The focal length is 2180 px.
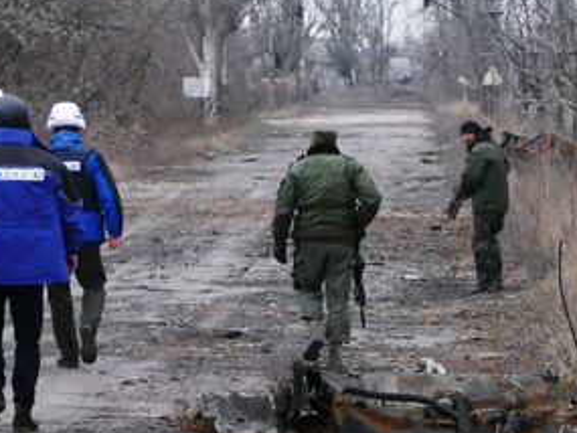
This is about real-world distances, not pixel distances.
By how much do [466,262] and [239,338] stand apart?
299 inches

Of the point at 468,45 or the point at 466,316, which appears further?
the point at 468,45

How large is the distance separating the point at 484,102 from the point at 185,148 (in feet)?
40.8

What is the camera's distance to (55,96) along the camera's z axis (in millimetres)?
38770

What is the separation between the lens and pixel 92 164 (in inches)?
559

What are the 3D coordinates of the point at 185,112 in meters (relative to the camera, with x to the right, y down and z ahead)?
(-2.92, -2.95, 61.46)

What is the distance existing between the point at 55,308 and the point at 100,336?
2.81m

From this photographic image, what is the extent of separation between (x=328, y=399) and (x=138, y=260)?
1405 centimetres

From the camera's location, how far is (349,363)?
51.5 ft

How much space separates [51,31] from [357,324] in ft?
51.3

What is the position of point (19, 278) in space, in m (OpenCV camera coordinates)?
(-1.47, 0.34, 11.80)

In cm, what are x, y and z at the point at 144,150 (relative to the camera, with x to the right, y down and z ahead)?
(-315, -145, 4768)

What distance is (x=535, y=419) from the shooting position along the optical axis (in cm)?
1083

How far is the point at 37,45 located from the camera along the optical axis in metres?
35.9

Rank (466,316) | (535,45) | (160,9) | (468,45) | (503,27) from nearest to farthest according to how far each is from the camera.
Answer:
1. (466,316)
2. (535,45)
3. (503,27)
4. (160,9)
5. (468,45)

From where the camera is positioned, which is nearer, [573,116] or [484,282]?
[484,282]

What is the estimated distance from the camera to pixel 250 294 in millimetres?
20932

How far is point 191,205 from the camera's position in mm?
34529

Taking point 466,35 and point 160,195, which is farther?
point 466,35

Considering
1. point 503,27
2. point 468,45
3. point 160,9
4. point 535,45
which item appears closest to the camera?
point 535,45

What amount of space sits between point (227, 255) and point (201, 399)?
13.1 m

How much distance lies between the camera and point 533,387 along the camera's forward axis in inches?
453

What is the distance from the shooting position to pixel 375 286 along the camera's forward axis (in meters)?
21.9
